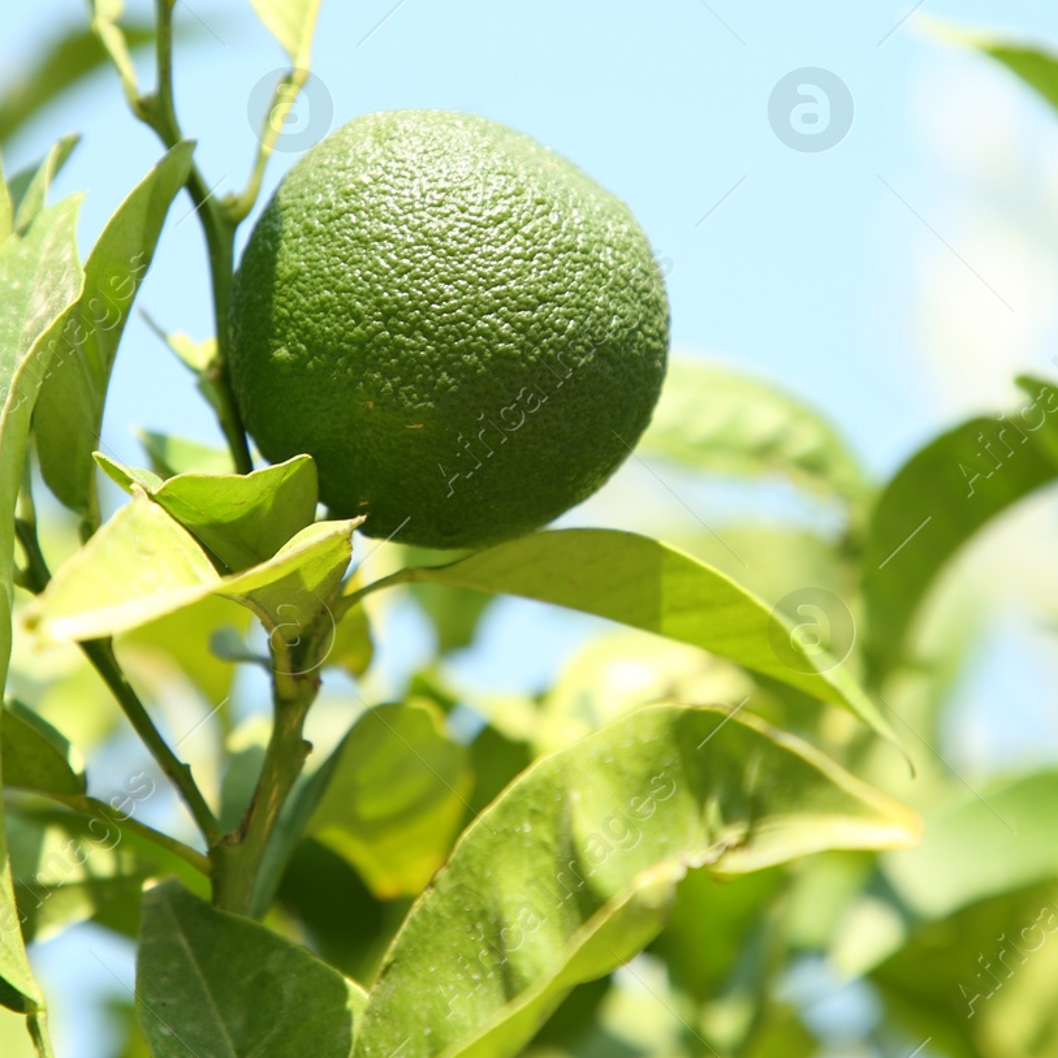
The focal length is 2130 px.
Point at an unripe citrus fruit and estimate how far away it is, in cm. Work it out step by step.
Location: (448, 327)
Endpoints: (277, 190), (614, 465)
Size in pixels = sqrt((614 - 277)^2 + (465 - 190)^2) = 435 px
Physical size: about 5.9 cm
Depth = focal length * physical size / size in pixels = 2130 * 5.9 / 435 = 28.9 cm
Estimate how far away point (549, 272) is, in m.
0.29
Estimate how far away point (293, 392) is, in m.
0.29
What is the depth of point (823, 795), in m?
0.29
